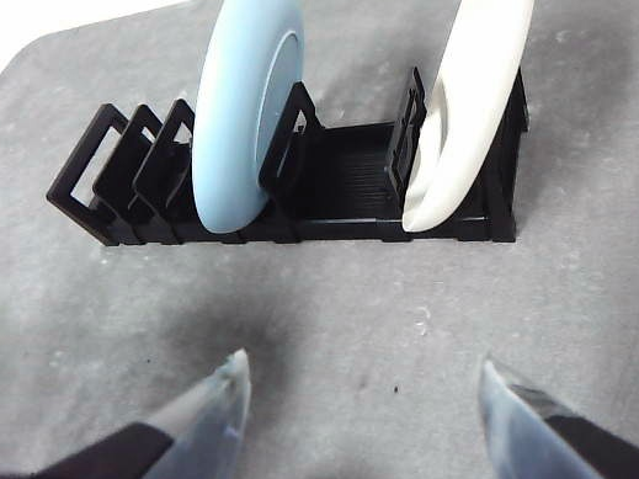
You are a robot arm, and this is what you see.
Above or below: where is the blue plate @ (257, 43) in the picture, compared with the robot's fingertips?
The blue plate @ (257, 43) appears above the robot's fingertips in the picture.

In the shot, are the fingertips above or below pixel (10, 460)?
The fingertips appear above pixel (10, 460) in the shot.

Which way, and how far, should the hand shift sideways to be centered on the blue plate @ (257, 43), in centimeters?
6.6 centimeters left, approximately.

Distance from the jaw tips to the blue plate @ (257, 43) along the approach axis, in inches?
10.2 inches.

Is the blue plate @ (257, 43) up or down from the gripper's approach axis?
You'd move up.

